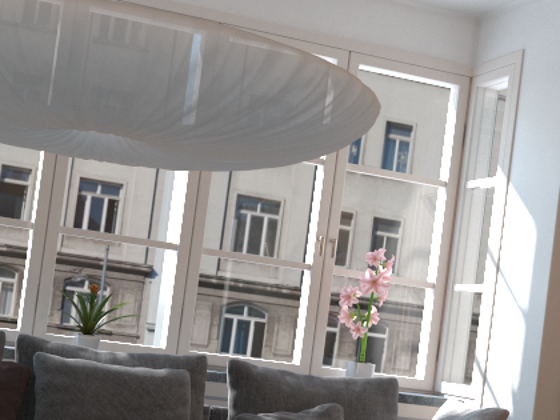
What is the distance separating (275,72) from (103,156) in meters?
0.91

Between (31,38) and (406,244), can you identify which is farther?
(406,244)

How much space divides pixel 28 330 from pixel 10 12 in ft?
10.2

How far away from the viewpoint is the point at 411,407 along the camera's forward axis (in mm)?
5647

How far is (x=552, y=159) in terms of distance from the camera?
536 cm

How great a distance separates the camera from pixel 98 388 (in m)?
4.66

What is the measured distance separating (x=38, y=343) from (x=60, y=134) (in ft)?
5.91

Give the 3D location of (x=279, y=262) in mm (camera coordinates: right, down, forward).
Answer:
(-4, 258, 5810)

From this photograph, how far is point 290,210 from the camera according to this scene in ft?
184

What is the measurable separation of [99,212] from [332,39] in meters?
53.8

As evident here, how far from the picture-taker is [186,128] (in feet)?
9.26

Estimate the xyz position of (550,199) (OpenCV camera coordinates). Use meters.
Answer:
(1.21, -0.05, 5.32)

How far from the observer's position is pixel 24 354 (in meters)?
4.78

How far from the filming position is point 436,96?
56360mm

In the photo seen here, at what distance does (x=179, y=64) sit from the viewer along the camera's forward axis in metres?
2.55

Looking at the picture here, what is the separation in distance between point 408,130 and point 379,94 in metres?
2.24

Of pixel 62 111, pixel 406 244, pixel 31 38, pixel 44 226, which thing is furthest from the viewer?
pixel 406 244

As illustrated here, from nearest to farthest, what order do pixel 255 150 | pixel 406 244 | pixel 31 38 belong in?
1. pixel 31 38
2. pixel 255 150
3. pixel 406 244

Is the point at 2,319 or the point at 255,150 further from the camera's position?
the point at 2,319

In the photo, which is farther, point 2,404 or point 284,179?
point 284,179

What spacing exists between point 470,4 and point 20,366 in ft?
9.63

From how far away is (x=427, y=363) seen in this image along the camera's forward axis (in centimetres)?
603

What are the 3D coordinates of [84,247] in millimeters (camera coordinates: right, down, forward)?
(-9738, 1876, 58699)
